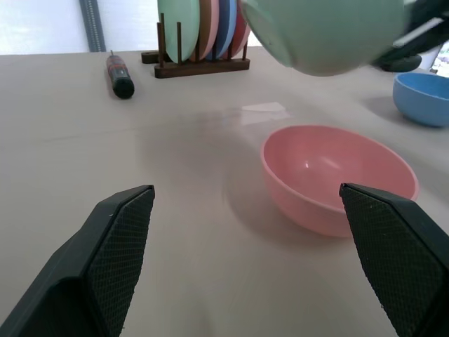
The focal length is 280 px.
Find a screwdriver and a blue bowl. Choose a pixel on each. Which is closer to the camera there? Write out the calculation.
Screwdriver: at (119, 74), depth ~ 47.5 cm
Blue bowl: at (423, 98), depth ~ 42.0 cm
Comparison: 42.0 < 47.5
Answer: blue bowl
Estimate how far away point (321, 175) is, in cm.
30.0
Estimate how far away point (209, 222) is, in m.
0.260
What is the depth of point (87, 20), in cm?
79.9
